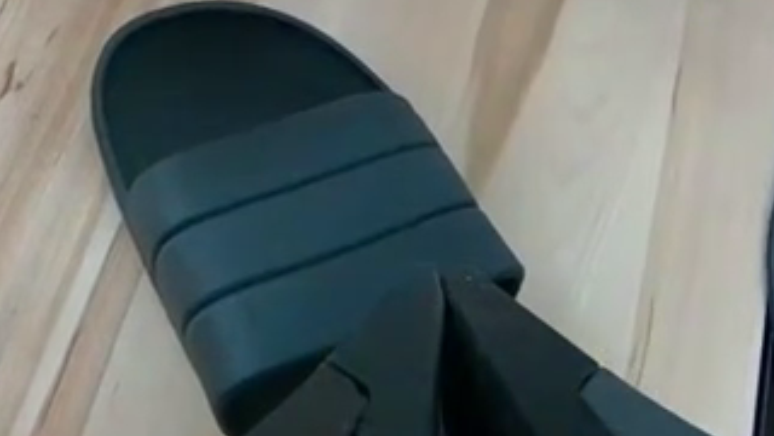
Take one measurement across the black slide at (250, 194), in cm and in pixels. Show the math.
Actual size ≈ 8.5 cm
Endpoints: (141, 251), (412, 111)
Size in the image = √((412 - 141)² + (251 - 111)²) = 305 px
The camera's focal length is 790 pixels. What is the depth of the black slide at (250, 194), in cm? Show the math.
Depth = focal length · actual size / size in the image = 790 · 8.5 / 305 = 22.0 cm
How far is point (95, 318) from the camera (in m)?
0.236
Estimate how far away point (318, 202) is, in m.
0.208
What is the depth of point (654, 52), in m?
0.314
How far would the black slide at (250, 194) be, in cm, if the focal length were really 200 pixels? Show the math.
Depth = focal length · actual size / size in the image = 200 · 8.5 / 305 = 5.6 cm
